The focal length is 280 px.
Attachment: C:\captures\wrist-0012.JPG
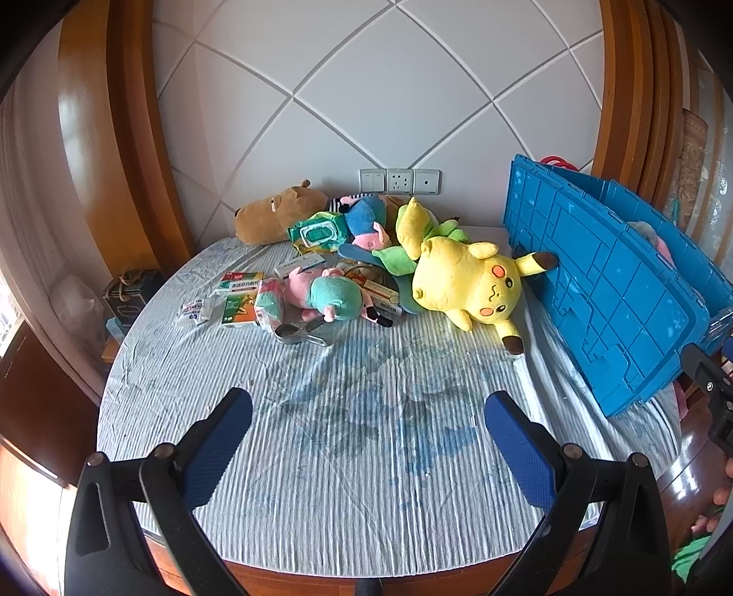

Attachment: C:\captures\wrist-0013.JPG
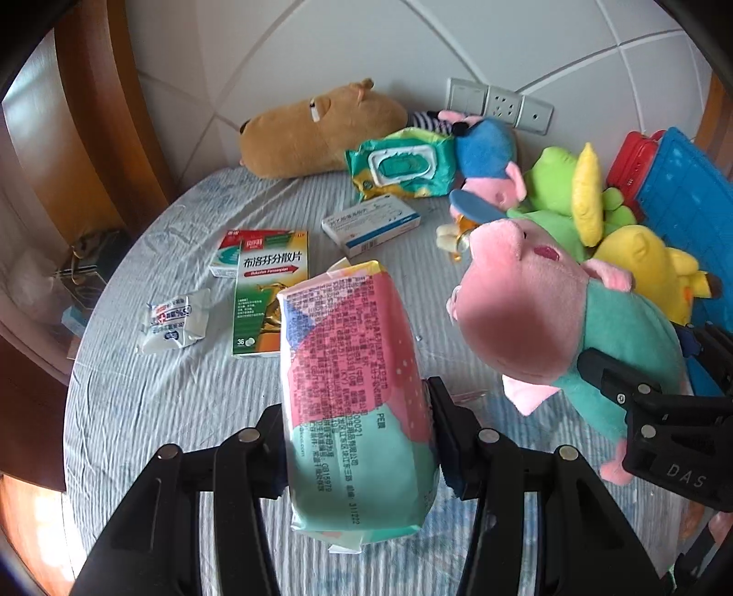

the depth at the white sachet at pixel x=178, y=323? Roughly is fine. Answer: approx. 27 cm
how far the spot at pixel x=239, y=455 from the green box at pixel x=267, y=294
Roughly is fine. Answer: approx. 24 cm
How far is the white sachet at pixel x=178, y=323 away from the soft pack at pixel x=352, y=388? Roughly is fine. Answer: approx. 29 cm
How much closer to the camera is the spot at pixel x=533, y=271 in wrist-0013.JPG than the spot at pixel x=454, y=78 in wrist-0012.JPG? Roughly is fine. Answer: 46 cm
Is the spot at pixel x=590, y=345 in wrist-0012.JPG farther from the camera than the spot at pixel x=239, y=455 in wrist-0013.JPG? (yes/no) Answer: yes
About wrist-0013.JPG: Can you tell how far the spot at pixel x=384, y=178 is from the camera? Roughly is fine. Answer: approx. 39 cm
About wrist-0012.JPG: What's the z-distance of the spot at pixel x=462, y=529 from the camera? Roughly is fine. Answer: approx. 28 cm
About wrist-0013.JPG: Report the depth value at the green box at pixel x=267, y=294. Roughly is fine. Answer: approx. 29 cm
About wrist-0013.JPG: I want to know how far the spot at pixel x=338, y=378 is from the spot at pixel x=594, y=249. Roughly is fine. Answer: approx. 37 cm
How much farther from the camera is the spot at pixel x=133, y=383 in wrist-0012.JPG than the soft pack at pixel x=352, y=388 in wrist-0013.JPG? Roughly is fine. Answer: 38 cm
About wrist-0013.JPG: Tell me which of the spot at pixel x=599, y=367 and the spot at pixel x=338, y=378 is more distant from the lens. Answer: the spot at pixel x=599, y=367
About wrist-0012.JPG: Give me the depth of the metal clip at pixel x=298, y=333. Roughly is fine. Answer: approx. 53 cm
